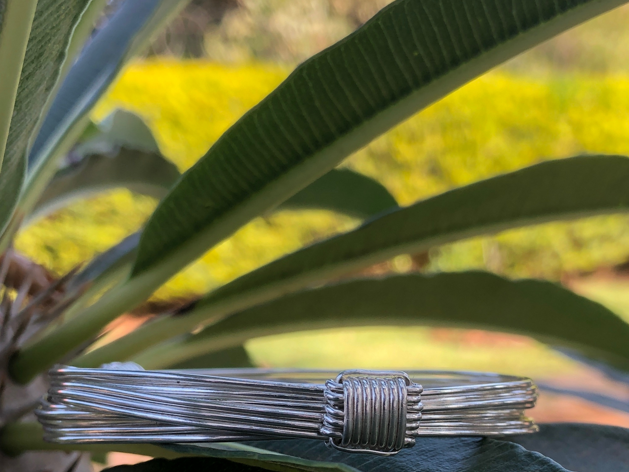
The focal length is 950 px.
How long would the metal bracelet at pixel 278,405 be if I held it up to a ruler (cm)? No need to be exact.
Answer: 7
Depth of the metal bracelet at pixel 278,405 from the viewer (cm)? No need to be exact.
Answer: 13
